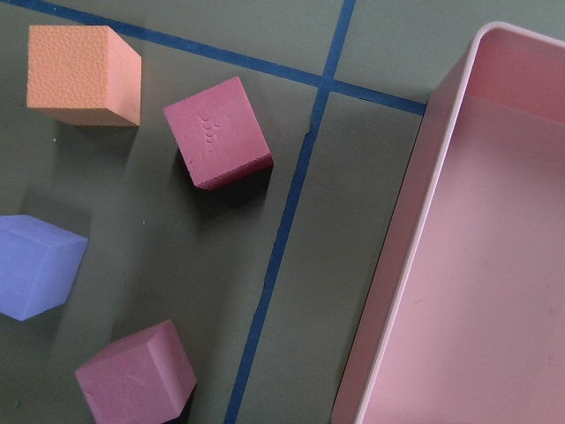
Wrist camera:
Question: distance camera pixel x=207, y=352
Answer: About 35.5 centimetres

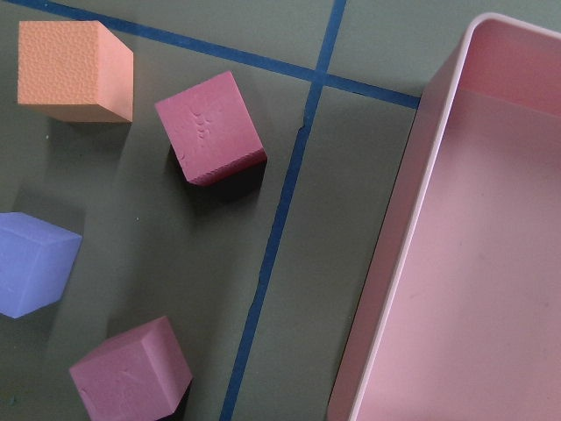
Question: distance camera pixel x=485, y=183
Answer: About 34.0 centimetres

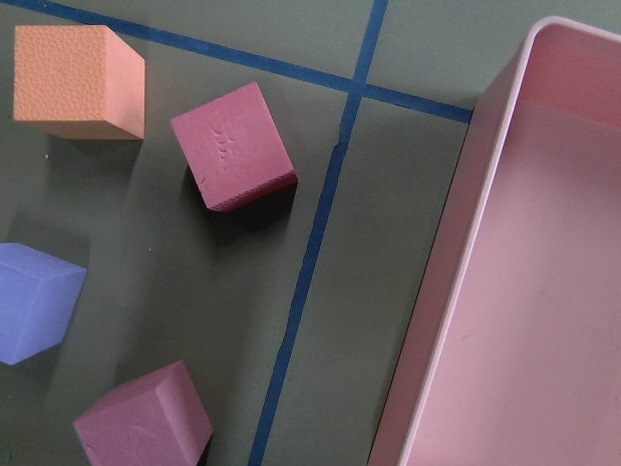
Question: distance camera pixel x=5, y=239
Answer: About 35.5 centimetres

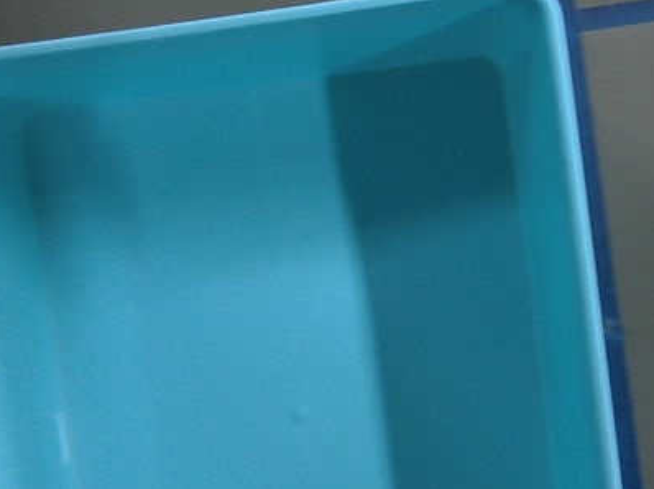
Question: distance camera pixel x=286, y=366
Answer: About 34.8 centimetres

